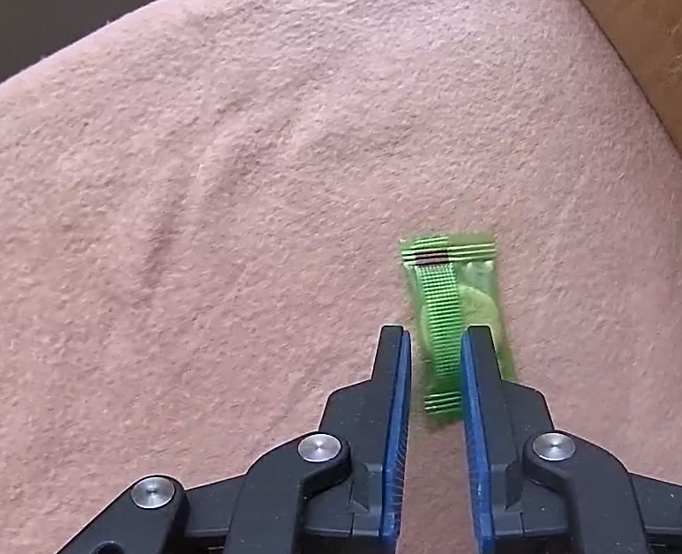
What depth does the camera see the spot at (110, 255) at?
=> 13.6 cm
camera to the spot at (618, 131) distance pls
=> 14.8 cm
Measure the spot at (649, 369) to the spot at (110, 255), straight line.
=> 15.2 cm
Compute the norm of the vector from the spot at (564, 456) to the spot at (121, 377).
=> 10.6 cm
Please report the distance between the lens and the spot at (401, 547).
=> 12.7 cm
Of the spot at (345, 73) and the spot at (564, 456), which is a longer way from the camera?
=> the spot at (345, 73)
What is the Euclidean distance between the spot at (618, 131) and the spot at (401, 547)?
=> 13.7 cm
